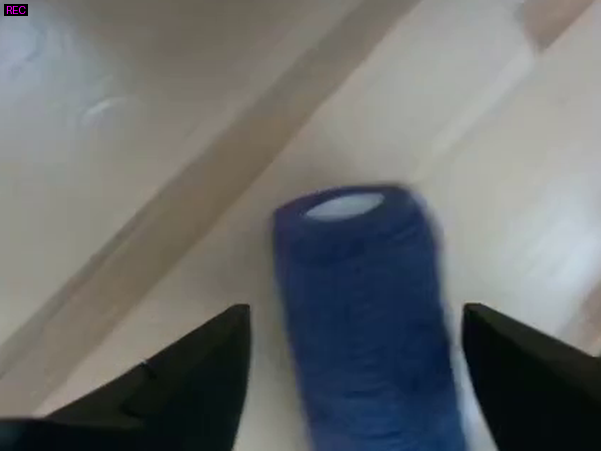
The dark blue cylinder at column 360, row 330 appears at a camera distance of 10.5 cm.
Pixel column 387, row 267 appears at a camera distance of 10.4 cm.
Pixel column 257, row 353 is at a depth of 13.0 cm.
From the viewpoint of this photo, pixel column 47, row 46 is 10.5 cm away.
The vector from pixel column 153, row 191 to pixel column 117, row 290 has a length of 2.7 cm.
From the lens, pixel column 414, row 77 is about 12.8 cm away.
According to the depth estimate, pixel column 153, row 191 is 11.6 cm from the camera.
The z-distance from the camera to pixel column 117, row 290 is 11.8 cm.
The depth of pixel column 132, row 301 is 11.9 cm.
